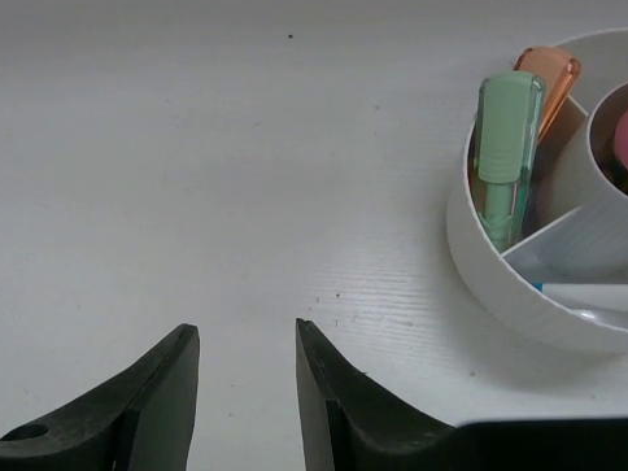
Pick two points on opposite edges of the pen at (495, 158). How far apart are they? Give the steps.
True size: about 2.4 cm
Endpoints: (475, 156), (531, 164)
Apparent size = sqrt((531 - 475)^2 + (164 - 156)^2) = 57 px
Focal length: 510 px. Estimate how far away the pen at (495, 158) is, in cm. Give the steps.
Distance = focal length * true size / apparent size = 510 * 2.4 / 57 = 21.5 cm
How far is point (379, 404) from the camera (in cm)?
8.6
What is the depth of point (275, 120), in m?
0.372
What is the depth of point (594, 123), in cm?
20.9
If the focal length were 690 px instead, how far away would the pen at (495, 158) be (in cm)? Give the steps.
Distance = focal length * true size / apparent size = 690 * 2.4 / 57 = 29.1 cm
